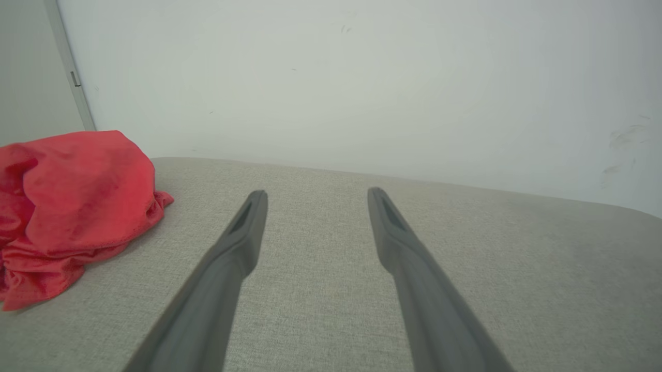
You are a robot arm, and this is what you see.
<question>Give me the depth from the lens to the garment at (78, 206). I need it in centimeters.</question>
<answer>22.9 centimeters.</answer>
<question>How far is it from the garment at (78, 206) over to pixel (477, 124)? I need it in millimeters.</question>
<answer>732 millimeters.</answer>
